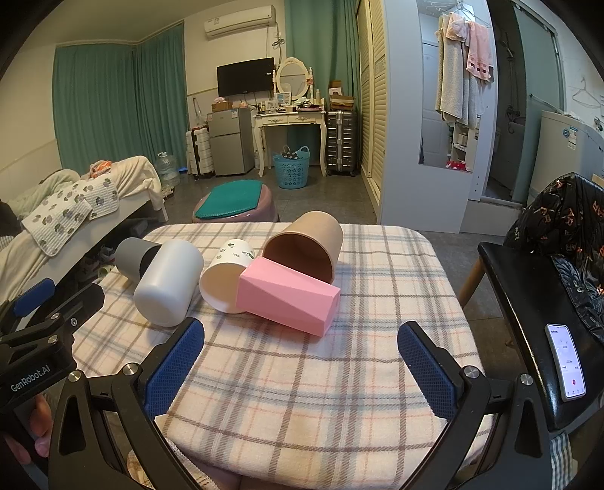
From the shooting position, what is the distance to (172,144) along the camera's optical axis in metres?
2.803

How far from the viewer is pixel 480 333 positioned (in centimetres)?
71.2

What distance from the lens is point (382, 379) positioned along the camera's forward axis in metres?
0.185

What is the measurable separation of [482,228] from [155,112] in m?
4.185

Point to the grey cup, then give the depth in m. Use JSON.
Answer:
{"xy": [132, 256], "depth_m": 0.270}

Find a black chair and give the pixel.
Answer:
(529, 339)

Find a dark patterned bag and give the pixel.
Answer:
(566, 234)

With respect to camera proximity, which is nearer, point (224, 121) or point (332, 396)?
point (332, 396)

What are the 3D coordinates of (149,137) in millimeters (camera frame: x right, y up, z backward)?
(-2391, 1828, -2738)

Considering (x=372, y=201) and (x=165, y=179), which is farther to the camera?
(x=165, y=179)

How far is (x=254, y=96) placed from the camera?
229.4 centimetres

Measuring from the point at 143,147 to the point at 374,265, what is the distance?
3958mm

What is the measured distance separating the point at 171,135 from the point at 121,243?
3403mm

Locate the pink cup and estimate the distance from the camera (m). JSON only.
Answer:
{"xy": [289, 298], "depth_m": 0.216}

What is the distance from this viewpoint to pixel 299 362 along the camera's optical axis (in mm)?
210

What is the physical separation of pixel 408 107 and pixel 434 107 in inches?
6.80

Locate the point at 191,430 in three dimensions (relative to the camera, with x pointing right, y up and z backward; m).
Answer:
(-0.098, -0.157, -0.145)

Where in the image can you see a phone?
(566,362)

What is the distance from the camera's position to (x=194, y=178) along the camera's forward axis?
106.84 inches

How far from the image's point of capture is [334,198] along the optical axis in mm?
1866

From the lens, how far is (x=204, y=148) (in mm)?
2387

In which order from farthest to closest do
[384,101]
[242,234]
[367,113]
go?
[367,113]
[384,101]
[242,234]
